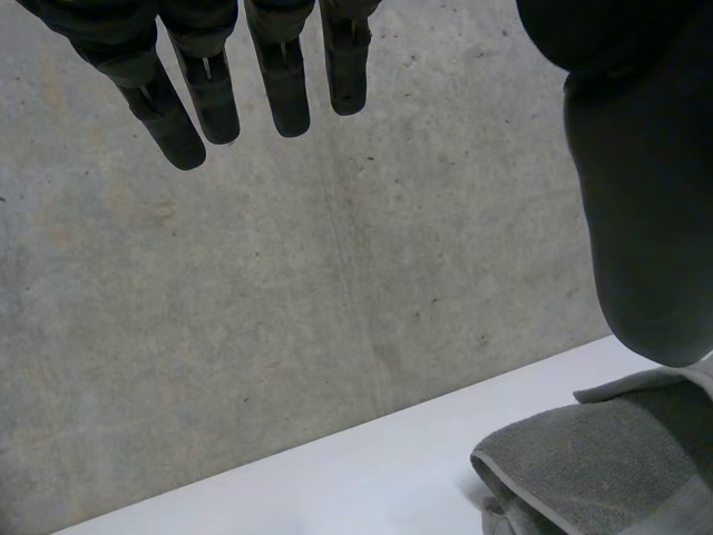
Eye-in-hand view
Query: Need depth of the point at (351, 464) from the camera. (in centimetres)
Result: approximately 63.0 cm
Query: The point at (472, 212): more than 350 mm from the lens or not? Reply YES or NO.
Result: YES
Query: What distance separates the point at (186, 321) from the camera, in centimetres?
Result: approximately 65.4 cm
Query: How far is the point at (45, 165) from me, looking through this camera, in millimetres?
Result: approximately 592 mm
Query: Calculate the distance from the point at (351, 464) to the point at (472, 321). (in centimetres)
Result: approximately 32.5 cm
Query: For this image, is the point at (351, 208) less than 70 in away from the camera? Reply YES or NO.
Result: YES
